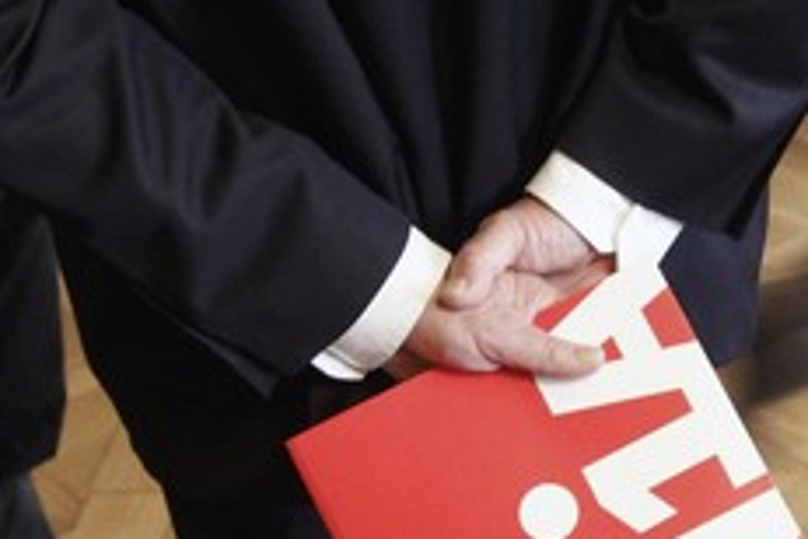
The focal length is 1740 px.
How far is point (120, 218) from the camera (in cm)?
84.5
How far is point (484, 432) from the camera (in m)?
0.937
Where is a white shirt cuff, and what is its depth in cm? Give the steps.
Position in the image: (390, 313)
Edge pixels: (337, 376), (438, 246)
Size in the image = √((438 - 337)² + (376 - 246)²) = 165 px
Physical size ≈ 8.8 cm
Distance = focal length × physical size / size in the image = 1740 × 8.8 / 165 = 92.8 cm
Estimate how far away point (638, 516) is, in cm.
94.0
